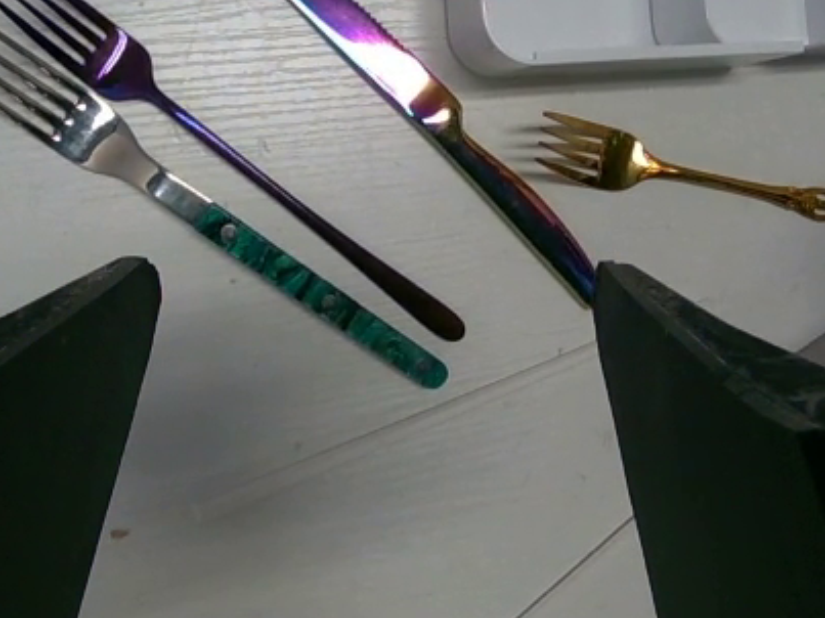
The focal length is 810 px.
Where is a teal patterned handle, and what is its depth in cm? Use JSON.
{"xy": [218, 224], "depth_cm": 29.5}
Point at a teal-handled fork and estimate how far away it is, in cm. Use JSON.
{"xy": [50, 105], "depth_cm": 28.7}
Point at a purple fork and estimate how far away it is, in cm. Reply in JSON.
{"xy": [113, 64], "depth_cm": 29.2}
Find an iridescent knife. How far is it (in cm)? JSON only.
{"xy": [340, 19], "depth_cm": 31.3}
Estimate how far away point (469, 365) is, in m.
0.329
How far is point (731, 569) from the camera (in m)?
0.088
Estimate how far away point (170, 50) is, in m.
0.299
